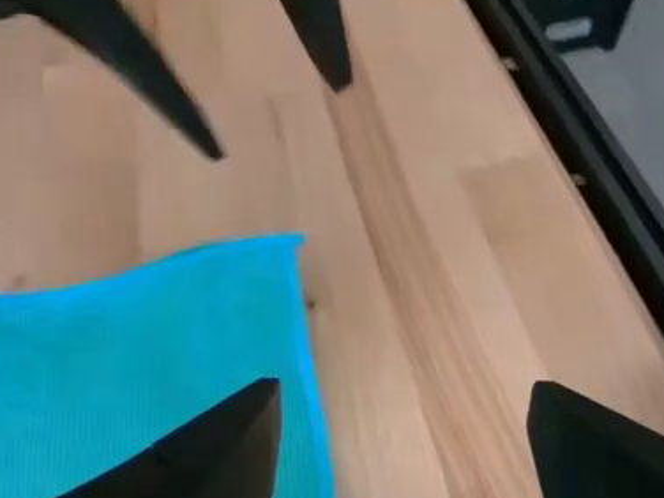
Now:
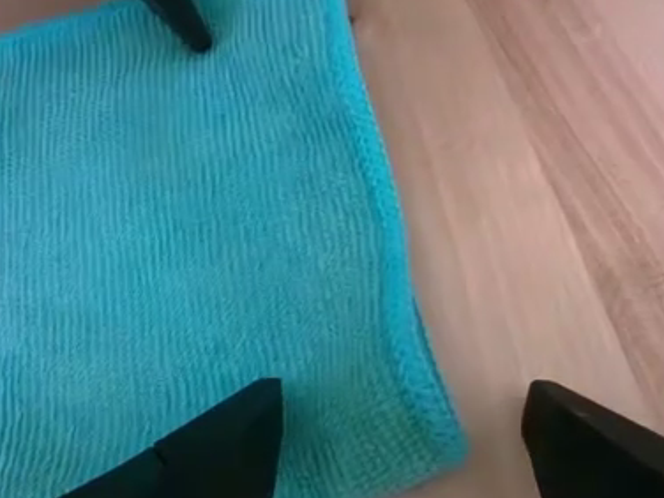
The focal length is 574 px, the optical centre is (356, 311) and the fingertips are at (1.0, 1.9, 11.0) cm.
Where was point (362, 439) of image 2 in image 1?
out of view
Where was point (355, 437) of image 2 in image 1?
out of view
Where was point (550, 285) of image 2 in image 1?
out of view
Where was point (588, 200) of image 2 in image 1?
[453, 447]
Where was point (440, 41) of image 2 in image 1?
[370, 327]
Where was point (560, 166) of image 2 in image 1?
[437, 422]
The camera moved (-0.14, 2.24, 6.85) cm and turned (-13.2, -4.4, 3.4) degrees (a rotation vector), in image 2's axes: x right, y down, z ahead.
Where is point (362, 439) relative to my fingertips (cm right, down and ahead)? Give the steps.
Match in image 1: out of view, so can't triangulate
Estimated depth ≈ 11.1 cm
Right of the camera = (x - centre x) * depth / focal length = (362 - 356) * 11.1 / 574 = 0.1 cm
Down from the camera = (y - centre y) * depth / focal length = (439 - 311) * 11.1 / 574 = 2.5 cm
From the fingertips = (right, down, depth) - fingertips = (0.1, 2.5, 11.1) - (1.0, 1.9, 11.0) = (-0.9, 0.6, 0.1) cm
Between the fingers? yes
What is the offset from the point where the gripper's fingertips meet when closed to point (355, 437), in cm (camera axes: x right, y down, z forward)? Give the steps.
Match in image 1: out of view, so can't triangulate
Estimated depth ≈ 11.1 cm
Right of the camera = (x - centre x) * depth / focal length = (355 - 356) * 11.1 / 574 = 0.0 cm
Down from the camera = (y - centre y) * depth / focal length = (437 - 311) * 11.1 / 574 = 2.4 cm
From the fingertips = (right, down, depth) - fingertips = (0.0, 2.4, 11.1) - (1.0, 1.9, 11.0) = (-1.0, 0.5, 0.1) cm
Between the fingers? yes
